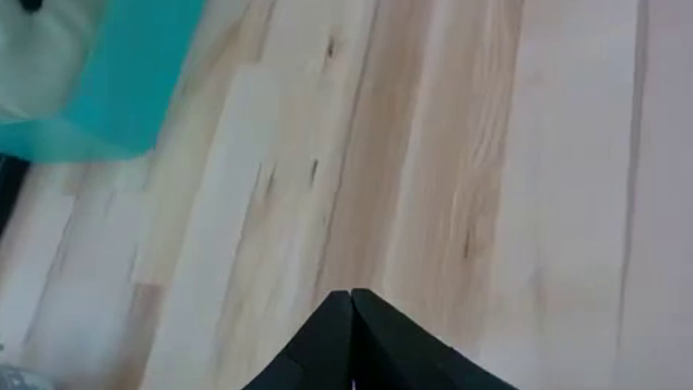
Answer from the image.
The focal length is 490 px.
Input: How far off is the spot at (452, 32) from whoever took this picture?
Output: 9.6 in
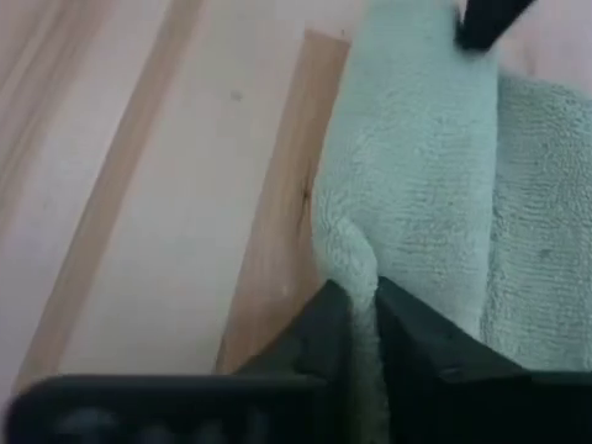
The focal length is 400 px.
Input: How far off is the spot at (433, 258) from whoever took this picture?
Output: 4.5 in
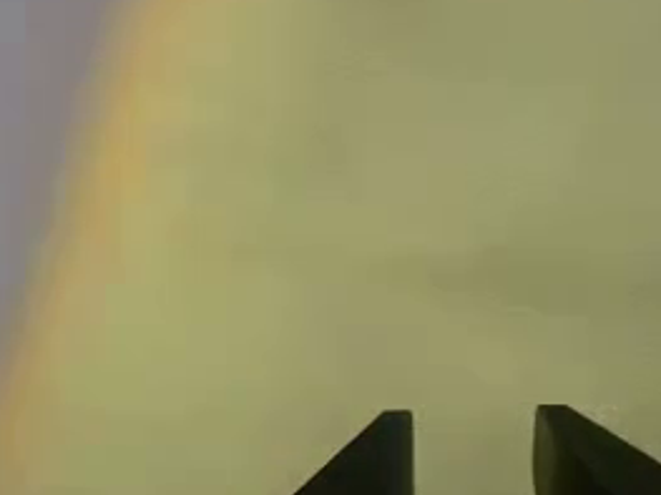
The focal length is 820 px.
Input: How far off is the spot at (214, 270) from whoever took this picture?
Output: 6.2 in
